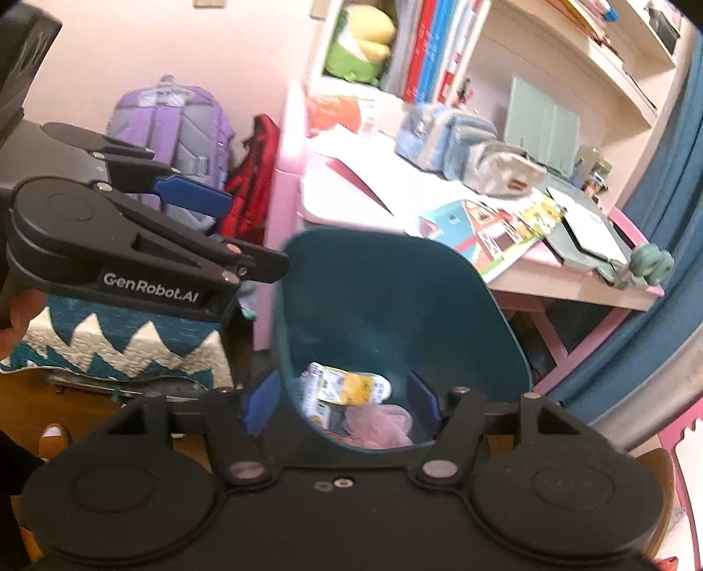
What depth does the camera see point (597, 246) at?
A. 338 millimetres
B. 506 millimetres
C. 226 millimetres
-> B
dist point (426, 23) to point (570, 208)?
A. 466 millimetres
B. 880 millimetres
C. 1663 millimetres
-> A
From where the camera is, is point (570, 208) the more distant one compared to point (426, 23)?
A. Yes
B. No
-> A
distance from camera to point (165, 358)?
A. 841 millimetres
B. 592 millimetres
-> B
